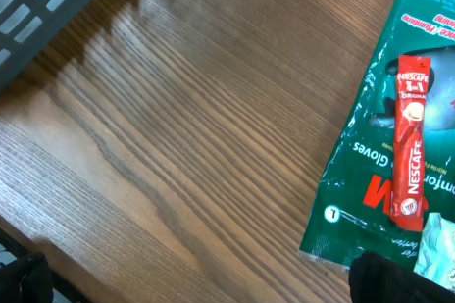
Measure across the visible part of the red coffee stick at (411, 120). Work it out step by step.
True size ~ 15.5 cm
Endpoints: (406, 230), (414, 56)
Apparent size = sqrt((414 - 406)**2 + (230 - 56)**2) = 174 px
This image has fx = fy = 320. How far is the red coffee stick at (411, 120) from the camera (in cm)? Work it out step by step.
Distance from the camera = focal length * true size / apparent size = 320 * 15.5 / 174 = 28.5 cm
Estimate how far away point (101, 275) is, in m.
0.295
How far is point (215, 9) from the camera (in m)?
0.305
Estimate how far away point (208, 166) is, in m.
0.299
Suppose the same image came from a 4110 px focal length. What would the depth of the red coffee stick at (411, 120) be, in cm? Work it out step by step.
Distance from the camera = focal length * true size / apparent size = 4110 * 15.5 / 174 = 366.1 cm
